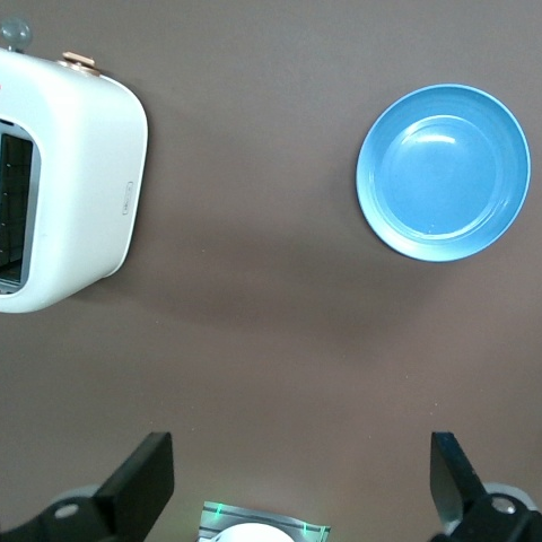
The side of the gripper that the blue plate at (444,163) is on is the right.
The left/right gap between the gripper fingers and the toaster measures 211 millimeters to the left.
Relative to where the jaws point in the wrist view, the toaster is 163 millimeters up.
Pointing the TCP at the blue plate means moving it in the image up.
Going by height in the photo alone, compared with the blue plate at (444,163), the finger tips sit lower.
